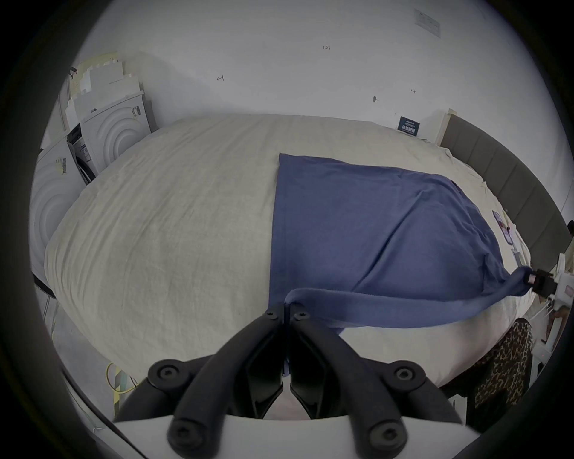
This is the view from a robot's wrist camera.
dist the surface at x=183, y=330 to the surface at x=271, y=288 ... 13 centimeters
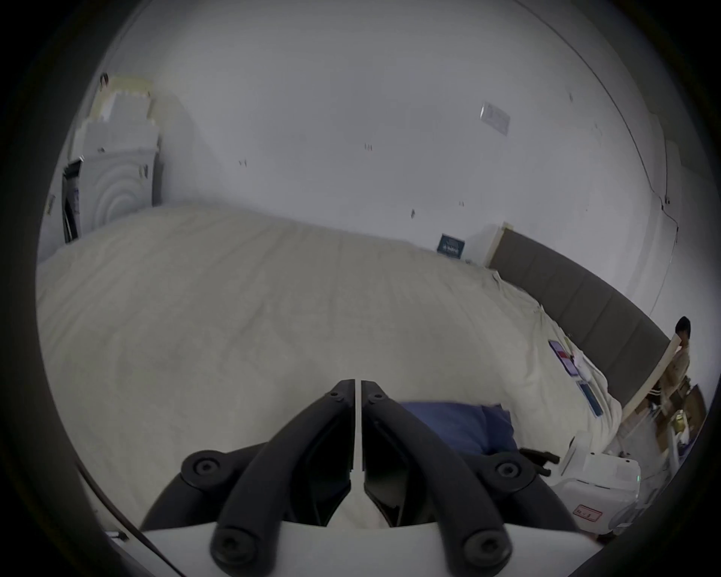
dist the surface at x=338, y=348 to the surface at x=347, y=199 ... 92 centimeters
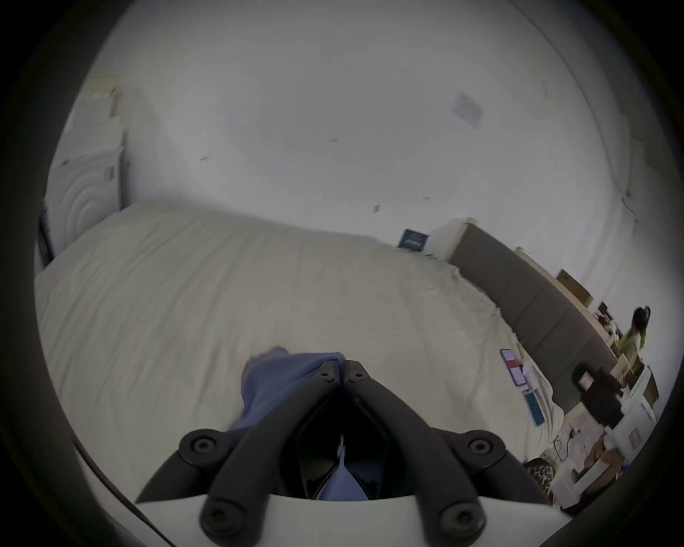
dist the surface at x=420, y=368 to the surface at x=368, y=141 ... 100 centimeters
